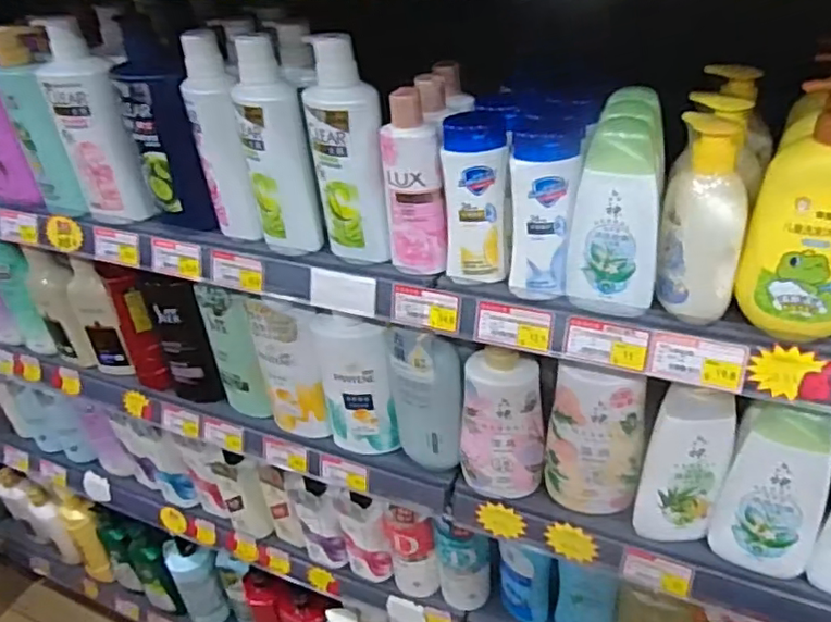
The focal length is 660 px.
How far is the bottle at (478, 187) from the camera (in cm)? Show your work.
Endpoints: (473, 110), (476, 284)
True span ≈ 15.6 cm
Span in the image = sqrt((476 - 473)^2 + (284 - 110)^2) = 174 px
Distance = focal length * true span / span in the image = 660 * 15.6 / 174 = 59.2 cm
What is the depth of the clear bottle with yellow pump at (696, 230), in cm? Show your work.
Endpoints: (724, 118), (684, 321)
True span ≈ 16.2 cm
Span in the image = sqrt((724 - 684)^2 + (321 - 118)^2) = 207 px
Distance = focal length * true span / span in the image = 660 * 16.2 / 207 = 51.7 cm
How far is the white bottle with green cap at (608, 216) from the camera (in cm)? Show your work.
Endpoints: (621, 116), (608, 315)
True span ≈ 16.2 cm
Span in the image = sqrt((621 - 608)^2 + (315 - 116)^2) = 199 px
Distance = focal length * true span / span in the image = 660 * 16.2 / 199 = 53.7 cm
